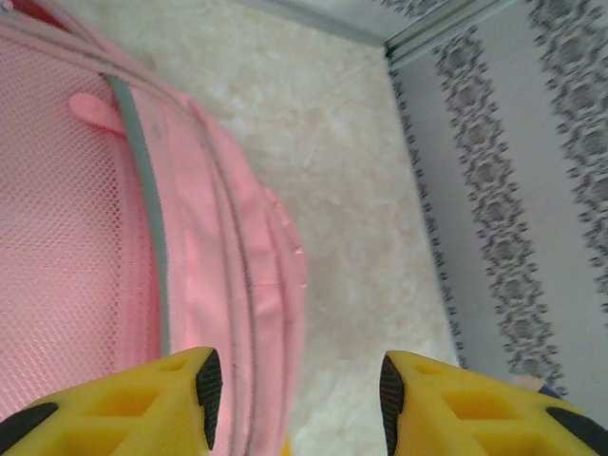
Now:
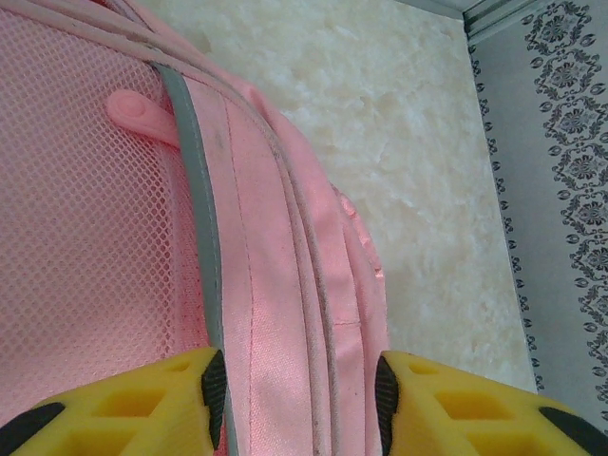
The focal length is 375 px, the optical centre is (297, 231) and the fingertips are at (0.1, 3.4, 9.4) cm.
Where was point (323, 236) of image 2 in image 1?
[247, 215]
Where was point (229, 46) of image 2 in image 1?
[172, 65]
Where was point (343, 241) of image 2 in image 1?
[265, 221]
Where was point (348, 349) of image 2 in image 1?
[268, 305]
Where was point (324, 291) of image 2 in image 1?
[245, 256]
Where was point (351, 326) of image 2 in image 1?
[270, 287]
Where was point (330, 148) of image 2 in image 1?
[262, 153]
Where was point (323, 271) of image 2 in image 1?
[246, 242]
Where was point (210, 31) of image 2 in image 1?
[155, 52]
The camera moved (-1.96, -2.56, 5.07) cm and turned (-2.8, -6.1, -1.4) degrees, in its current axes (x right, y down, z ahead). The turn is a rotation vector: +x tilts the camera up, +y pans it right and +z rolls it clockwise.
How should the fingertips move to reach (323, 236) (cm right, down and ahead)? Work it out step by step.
Match in image 1: (247, 215)
Lens distortion: small
With the camera's turn undone = (247, 215) rotated by (2.8, 6.1, 1.4) degrees = (288, 196)
Shift in y = 196 - 236 = -40 px
Pixels from centre = 196 - 231 = -35 px
Depth = (focal length × move down - pixels from centre × move ahead) / shift = (375 × (-2.56) - (-35) × 5.07) / (-40) = (-960 - (-177.45)) / (-40) = -782.55 / (-40) = 19.6 cm
Right of the camera = (x - centre x) × depth / focal length = (323 - 297) × 19.6 / 375 = 1.4 cm
Down from the camera = (y - centre y) × depth / focal length = (236 - 231) × 19.6 / 375 = 0.3 cm
From the fingertips = (right, down, depth) - fingertips = (1.4, 0.3, 19.6) - (0.1, 3.4, 9.4) = (1.3, -3.1, 10.2) cm
Between the fingers? no
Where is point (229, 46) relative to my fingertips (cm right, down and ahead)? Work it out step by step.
Match in image 1: (172, 65)
Lens distortion: small
With the camera's turn undone = (172, 65) rotated by (2.8, 6.1, 1.4) degrees = (217, 45)
Shift in x = 217 - 229 = -12 px
Pixels from centre = 217 - 297 = -80 px
Depth = (focal length × move right - pixels from centre × move ahead) / shift = (375 × (-1.96) - (-80) × 5.07) / (-12) = (-735 - (-405.6)) / (-12) = -329.4 / (-12) = 27.4 cm
Right of the camera = (x - centre x) × depth / focal length = (229 - 297) × 27.4 / 375 = -5.0 cm
Down from the camera = (y - centre y) × depth / focal length = (46 - 231) × 27.4 / 375 = -13.5 cm
From the fingertips = (right, down, depth) - fingertips = (-5.0, -13.5, 27.4) - (0.1, 3.4, 9.4) = (-5.1, -16.9, 18.0) cm
Between the fingers? no
